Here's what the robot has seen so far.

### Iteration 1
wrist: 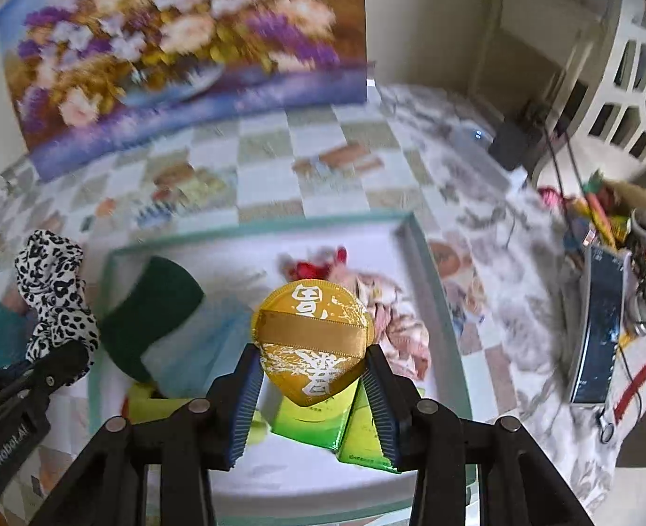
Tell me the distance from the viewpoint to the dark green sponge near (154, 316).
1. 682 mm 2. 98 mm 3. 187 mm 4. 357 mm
3
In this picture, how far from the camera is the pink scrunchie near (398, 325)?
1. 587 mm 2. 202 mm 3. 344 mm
2
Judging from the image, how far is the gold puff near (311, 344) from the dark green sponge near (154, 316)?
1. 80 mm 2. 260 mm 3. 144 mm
3
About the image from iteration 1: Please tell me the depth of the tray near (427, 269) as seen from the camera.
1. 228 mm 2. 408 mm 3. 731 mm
1
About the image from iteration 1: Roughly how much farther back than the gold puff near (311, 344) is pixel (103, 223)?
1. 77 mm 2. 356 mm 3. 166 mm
3

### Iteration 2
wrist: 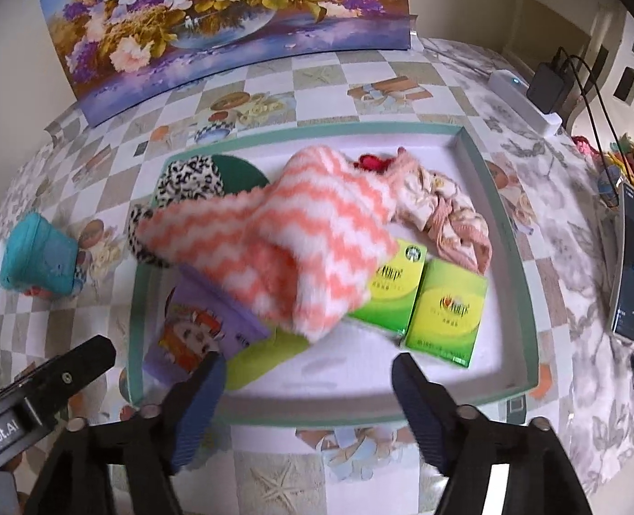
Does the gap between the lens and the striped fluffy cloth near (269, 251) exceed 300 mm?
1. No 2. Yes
1
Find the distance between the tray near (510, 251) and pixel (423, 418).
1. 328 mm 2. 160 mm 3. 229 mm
2
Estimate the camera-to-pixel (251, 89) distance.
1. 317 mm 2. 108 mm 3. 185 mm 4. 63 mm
1
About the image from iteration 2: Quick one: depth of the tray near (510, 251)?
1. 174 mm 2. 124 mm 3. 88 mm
1
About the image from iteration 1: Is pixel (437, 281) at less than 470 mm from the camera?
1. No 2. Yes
2
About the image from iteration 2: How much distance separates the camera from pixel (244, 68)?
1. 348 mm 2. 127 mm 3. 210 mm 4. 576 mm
1
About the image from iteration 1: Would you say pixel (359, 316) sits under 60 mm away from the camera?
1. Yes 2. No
2
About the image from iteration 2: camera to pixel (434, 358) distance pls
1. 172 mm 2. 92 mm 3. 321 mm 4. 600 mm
1
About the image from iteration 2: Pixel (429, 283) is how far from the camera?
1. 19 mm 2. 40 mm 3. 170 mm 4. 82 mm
3
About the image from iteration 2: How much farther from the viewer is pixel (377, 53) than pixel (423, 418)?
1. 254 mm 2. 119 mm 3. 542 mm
1
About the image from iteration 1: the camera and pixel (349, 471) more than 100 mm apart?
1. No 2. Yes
2
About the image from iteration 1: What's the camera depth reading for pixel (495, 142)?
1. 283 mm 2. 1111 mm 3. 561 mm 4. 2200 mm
1
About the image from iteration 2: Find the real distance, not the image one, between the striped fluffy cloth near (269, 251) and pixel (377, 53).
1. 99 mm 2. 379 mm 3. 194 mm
2
